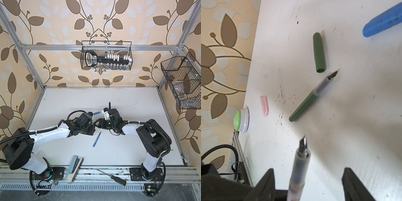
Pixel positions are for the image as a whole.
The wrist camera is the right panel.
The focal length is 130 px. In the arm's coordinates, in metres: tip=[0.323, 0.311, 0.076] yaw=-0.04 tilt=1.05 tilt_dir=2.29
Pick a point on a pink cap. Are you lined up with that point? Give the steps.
Pink cap: pixel (264, 105)
Going straight down, the gripper lands at: (307, 175)
Offset right in the image ~ -0.265 m
Offset up in the image ~ 0.096 m
Image right, in the arm's axes = (cos(yaw), sin(yaw)) = (cos(-0.04), sin(-0.04)) = (0.999, -0.040)
Image up, in the arm's axes = (-sin(yaw), cos(yaw)) = (0.040, 0.999)
Move = offset right * image right + offset up * image up = -0.265 * (0.999, -0.040) + 0.096 * (0.040, 0.999) = (-0.261, 0.107) m
New position = tip + move = (0.323, 0.311) + (-0.261, 0.107) = (0.062, 0.418) m
Distance to move = sqrt((-0.261)**2 + 0.107**2) = 0.282 m
Lined up (within 0.02 m)? 0.282 >= 0.02, so no
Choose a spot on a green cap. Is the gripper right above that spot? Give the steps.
Green cap: pixel (318, 52)
Going straight down, the gripper lands at: (307, 175)
Offset right in the image ~ -0.039 m, ignoring height (the point only appears right of the landing spot because of the viewpoint)
Offset up in the image ~ 0.136 m
Image right, in the arm's axes = (cos(yaw), sin(yaw)) = (cos(-0.04), sin(-0.04)) = (0.999, -0.040)
Image up, in the arm's axes = (-sin(yaw), cos(yaw)) = (0.040, 0.999)
Move = offset right * image right + offset up * image up = -0.039 * (0.999, -0.040) + 0.136 * (0.040, 0.999) = (-0.034, 0.137) m
New position = tip + move = (0.323, 0.311) + (-0.034, 0.137) = (0.289, 0.448) m
Distance to move = sqrt((-0.034)**2 + 0.137**2) = 0.141 m
Lined up (within 0.02 m)? 0.141 >= 0.02, so no
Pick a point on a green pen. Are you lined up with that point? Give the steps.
Green pen: pixel (310, 98)
Going straight down, the gripper lands at: (307, 175)
Offset right in the image ~ -0.060 m, ignoring height (the point only appears right of the landing spot because of the viewpoint)
Offset up in the image ~ 0.076 m
Image right, in the arm's axes = (cos(yaw), sin(yaw)) = (cos(-0.04), sin(-0.04)) = (0.999, -0.040)
Image up, in the arm's axes = (-sin(yaw), cos(yaw)) = (0.040, 0.999)
Move = offset right * image right + offset up * image up = -0.060 * (0.999, -0.040) + 0.076 * (0.040, 0.999) = (-0.057, 0.078) m
New position = tip + move = (0.323, 0.311) + (-0.057, 0.078) = (0.266, 0.389) m
Distance to move = sqrt((-0.057)**2 + 0.078**2) = 0.097 m
Lined up (within 0.02 m)? 0.097 >= 0.02, so no
